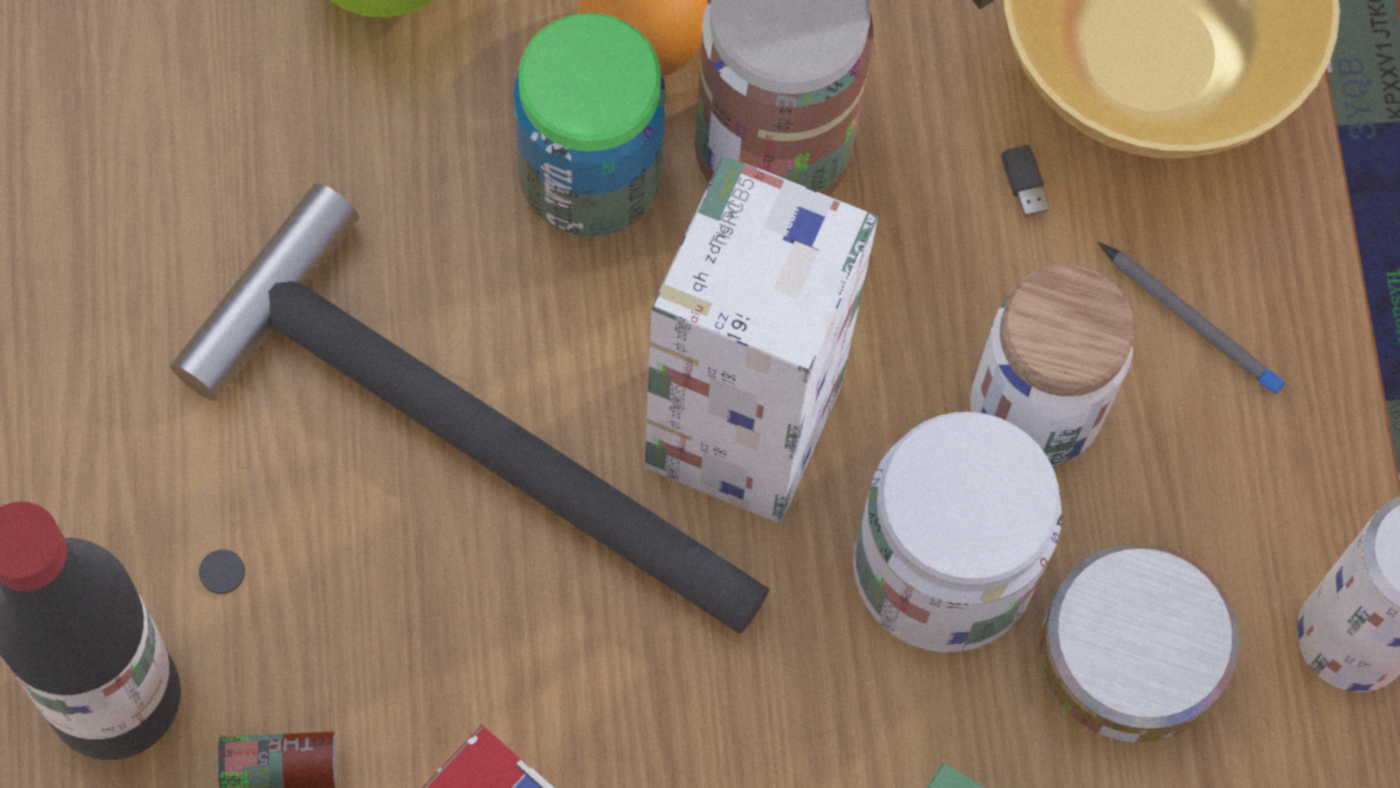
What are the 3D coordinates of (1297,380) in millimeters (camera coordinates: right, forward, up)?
(280, 1402, 6)

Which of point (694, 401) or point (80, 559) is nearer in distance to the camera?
point (80, 559)

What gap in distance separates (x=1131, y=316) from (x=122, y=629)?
1.472 ft

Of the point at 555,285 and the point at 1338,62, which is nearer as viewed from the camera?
the point at 555,285

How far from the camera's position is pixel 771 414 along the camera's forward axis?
4.081 ft

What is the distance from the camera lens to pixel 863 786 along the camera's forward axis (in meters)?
1.329

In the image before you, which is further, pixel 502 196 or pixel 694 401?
pixel 502 196

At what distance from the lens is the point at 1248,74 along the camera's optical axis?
144.5 cm

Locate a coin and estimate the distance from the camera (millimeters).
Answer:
(221,571), 1352 millimeters

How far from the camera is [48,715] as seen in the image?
126.5 cm

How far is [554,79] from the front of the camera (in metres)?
1.324

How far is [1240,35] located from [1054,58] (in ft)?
0.307

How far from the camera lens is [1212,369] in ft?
4.603

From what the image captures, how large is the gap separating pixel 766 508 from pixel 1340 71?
0.937 meters

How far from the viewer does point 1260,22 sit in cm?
144.9

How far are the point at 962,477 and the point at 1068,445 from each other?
0.329 feet

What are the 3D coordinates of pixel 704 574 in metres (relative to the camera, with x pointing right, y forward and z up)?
(0.002, 1.334, -0.081)

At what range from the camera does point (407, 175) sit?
1.424 meters
